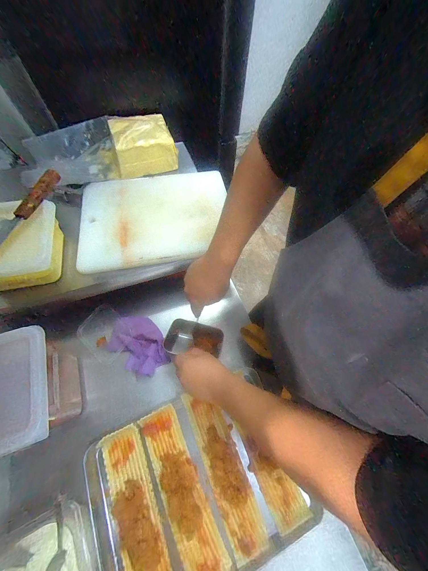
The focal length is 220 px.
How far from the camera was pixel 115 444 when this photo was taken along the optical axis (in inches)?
18.16

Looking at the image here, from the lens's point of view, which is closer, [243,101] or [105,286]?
[105,286]

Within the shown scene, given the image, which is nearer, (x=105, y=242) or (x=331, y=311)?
(x=331, y=311)

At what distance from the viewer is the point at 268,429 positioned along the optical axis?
0.981ft

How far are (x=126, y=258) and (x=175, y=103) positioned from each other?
1.594ft

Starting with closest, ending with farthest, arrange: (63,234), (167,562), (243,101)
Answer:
1. (167,562)
2. (63,234)
3. (243,101)

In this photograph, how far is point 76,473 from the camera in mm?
438

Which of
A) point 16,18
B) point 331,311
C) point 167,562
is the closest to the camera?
point 331,311

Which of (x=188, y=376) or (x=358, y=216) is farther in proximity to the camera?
(x=188, y=376)

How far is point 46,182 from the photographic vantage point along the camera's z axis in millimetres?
467

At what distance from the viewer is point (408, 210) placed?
0.162 meters

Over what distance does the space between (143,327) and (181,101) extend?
2.125ft

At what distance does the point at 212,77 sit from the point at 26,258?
2.177ft

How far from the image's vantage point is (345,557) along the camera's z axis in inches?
17.14

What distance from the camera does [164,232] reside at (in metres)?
0.559

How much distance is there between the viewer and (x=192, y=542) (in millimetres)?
405

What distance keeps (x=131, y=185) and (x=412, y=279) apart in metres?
0.660

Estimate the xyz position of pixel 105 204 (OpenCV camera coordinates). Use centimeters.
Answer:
(-28.7, -21.4, 57.8)

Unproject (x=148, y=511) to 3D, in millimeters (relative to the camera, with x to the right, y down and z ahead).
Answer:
(-124, 432, 415)

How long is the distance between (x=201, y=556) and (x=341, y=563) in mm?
283

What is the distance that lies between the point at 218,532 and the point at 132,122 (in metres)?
0.978

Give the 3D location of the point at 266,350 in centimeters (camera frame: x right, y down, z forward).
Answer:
(11.6, 14.4, 48.4)

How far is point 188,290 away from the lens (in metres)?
0.422
